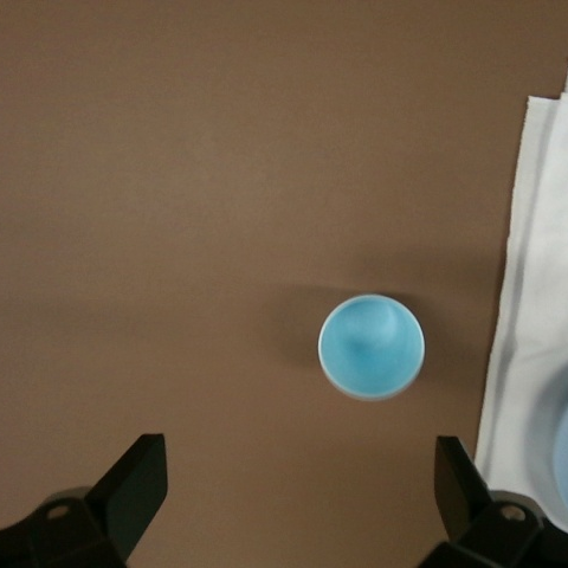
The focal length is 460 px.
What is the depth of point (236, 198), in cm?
40.4
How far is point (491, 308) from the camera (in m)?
0.407
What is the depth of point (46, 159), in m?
0.407
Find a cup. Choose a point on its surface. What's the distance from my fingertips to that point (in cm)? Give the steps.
Where the fingertips would meet: at (300, 462), depth ≈ 16.4 cm
Cup: at (372, 347), depth ≈ 40.1 cm
Ahead = object depth - fingertip depth = 40.1 - 16.4 = 23.7 cm
Right of the fingertips ≈ 4.8 cm
Down from the fingertips ≈ -1.1 cm
Total distance = √(ahead² + right² + down²) = √(23.7² + 4.8² + (-1.1)²) = 24.2 cm
